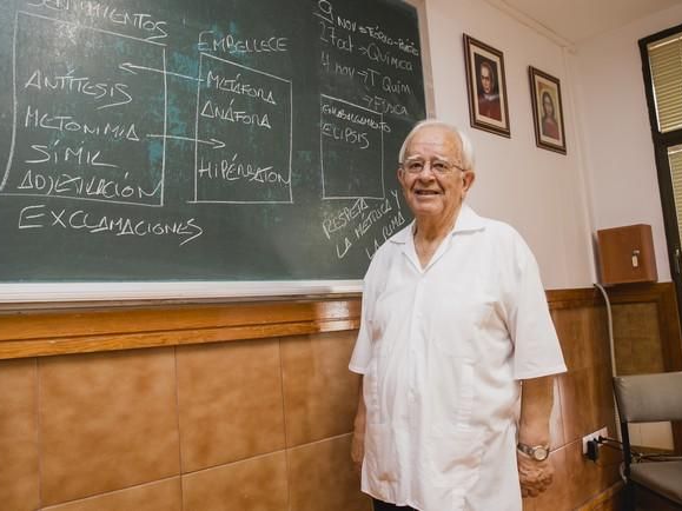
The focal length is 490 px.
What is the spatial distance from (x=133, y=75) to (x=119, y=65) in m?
0.04

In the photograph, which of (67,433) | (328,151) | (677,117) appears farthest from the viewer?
(677,117)

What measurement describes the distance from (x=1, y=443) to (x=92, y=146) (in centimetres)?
71

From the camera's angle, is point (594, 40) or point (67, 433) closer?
point (67, 433)

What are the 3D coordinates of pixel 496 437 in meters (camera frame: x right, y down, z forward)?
(0.39, 0.46, 1.23)

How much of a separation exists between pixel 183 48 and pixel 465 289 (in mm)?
1048

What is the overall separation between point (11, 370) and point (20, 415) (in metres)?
0.10

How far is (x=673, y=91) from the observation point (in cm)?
292

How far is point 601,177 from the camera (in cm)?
319

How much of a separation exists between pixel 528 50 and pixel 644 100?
81cm

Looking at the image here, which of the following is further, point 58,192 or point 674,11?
point 674,11

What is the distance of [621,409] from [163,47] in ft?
8.30

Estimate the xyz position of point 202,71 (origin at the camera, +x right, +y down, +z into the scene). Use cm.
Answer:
(-41, -54, 146)

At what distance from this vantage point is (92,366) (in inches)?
47.0

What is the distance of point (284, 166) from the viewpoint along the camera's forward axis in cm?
163

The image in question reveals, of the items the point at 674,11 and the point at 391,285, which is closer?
the point at 391,285

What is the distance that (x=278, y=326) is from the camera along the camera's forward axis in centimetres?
151

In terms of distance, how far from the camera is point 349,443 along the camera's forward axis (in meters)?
1.66

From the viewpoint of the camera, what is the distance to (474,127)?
97.0 inches

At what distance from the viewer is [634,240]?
2.86 meters

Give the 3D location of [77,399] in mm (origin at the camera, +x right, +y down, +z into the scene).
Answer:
(-614, 336, 1168)

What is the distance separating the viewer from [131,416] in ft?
4.06

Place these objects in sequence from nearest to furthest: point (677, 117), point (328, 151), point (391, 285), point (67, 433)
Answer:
point (67, 433)
point (391, 285)
point (328, 151)
point (677, 117)
